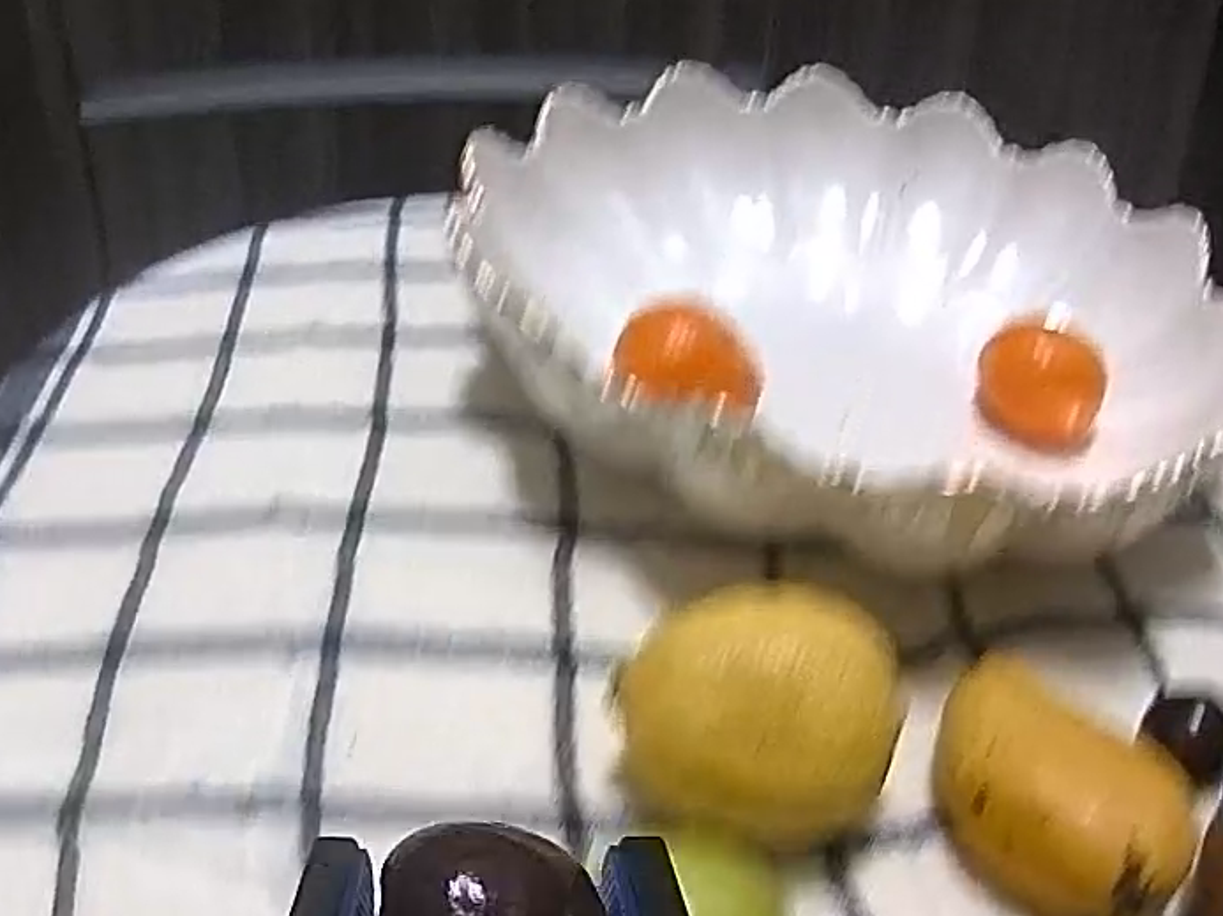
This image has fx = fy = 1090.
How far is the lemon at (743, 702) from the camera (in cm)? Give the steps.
Physical span: about 6.0 cm
Opposite edges: (625, 664), (892, 750)
Span in pixels = sqrt((892 - 625)^2 + (750 - 664)^2) = 281 px
Depth = focal length * physical span / span in pixels = 1090 * 6.0 / 281 = 23.3 cm
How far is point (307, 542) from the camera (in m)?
0.316
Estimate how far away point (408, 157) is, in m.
0.870
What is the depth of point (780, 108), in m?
0.427
